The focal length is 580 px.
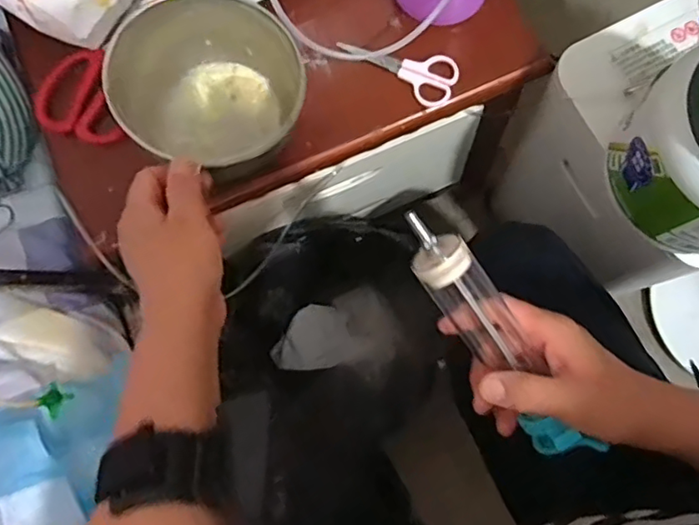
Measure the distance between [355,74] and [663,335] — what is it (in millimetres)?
710

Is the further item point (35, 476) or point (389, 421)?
point (389, 421)

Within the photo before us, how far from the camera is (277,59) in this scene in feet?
1.636

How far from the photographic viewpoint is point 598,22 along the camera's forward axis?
97.5 centimetres

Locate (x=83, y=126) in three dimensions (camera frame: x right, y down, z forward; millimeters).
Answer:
(-238, -129, 560)

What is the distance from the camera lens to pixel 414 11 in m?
0.530

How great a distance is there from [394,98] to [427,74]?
0.038m

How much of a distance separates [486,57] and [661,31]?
16.9 centimetres

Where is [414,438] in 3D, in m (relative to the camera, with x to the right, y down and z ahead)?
(0.078, 0.190, 0.665)

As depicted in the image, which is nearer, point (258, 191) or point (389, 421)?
point (258, 191)

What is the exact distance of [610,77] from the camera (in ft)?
1.610

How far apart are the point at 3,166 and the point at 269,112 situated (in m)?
0.257

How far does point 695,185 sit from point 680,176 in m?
0.011

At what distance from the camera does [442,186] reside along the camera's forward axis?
32.02 inches

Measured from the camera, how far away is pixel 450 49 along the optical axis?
529 mm

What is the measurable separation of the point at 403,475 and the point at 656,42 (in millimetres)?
502

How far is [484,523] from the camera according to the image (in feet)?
1.954

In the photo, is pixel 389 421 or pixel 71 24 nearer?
pixel 71 24

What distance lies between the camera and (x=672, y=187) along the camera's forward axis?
37.6 cm

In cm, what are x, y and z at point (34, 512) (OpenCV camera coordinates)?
(-23.3, 18.5, 50.8)

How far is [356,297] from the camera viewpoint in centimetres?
85.2
